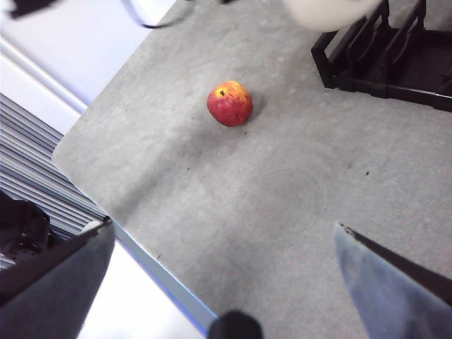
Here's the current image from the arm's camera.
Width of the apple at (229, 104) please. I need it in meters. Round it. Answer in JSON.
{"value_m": 0.07}
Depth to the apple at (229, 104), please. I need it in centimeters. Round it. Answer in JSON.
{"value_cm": 52}
